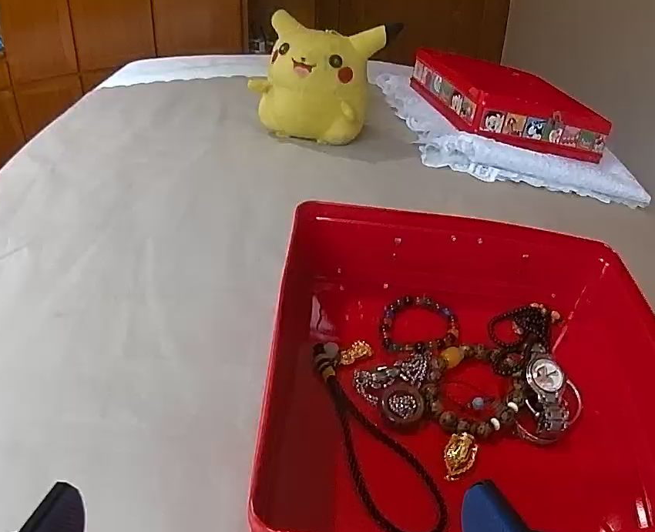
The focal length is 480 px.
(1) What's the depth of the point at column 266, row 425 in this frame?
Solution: about 0.185 metres
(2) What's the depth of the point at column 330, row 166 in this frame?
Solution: about 0.519 metres
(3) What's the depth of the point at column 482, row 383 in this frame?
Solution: about 0.296 metres
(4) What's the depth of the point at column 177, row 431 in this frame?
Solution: about 0.246 metres
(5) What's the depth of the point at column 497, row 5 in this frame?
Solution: about 2.228 metres
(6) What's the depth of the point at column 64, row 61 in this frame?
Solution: about 1.752 metres
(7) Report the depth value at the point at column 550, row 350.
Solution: about 0.324 metres
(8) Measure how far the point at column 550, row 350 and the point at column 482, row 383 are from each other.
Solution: about 0.073 metres
